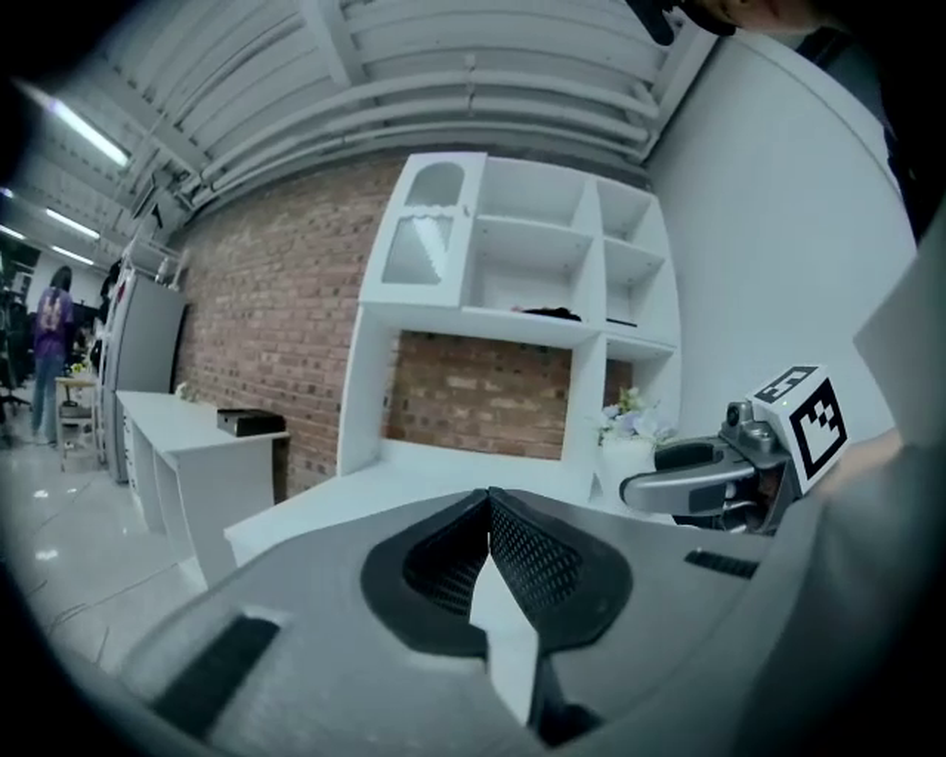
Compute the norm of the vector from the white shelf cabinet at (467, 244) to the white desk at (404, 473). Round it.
Roughly 72 centimetres.
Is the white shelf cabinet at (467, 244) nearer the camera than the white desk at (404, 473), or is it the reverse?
The white shelf cabinet is closest.
